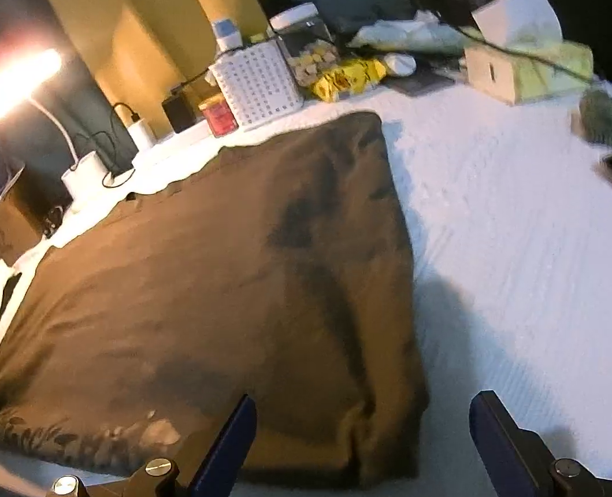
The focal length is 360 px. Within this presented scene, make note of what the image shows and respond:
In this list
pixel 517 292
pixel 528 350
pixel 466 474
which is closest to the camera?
pixel 466 474

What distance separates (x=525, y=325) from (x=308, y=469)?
112mm

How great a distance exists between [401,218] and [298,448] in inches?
5.71

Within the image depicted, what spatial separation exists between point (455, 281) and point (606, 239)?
0.305 feet

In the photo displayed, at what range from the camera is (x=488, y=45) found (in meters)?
0.292

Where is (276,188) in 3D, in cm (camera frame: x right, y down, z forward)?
(-2.4, -4.8, 28.3)

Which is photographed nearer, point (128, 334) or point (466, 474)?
point (466, 474)

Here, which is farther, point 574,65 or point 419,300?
point 574,65

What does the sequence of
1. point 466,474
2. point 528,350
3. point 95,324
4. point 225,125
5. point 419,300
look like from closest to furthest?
point 466,474, point 528,350, point 419,300, point 95,324, point 225,125

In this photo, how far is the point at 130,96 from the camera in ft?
1.806

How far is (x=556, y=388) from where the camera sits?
10.6cm

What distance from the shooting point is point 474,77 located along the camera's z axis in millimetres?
333

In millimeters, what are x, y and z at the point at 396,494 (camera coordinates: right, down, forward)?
(31, 90, 106)

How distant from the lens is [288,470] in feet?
0.404

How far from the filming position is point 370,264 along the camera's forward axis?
0.190m

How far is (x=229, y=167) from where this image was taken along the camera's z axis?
379 mm

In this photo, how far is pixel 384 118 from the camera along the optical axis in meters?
0.351

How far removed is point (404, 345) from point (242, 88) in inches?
16.93

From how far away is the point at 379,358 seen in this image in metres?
0.144

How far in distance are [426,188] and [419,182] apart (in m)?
0.010

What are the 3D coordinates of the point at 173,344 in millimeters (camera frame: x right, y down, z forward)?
(-88, 59, 215)

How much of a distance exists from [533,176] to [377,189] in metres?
0.109

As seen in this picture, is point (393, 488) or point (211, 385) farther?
point (211, 385)
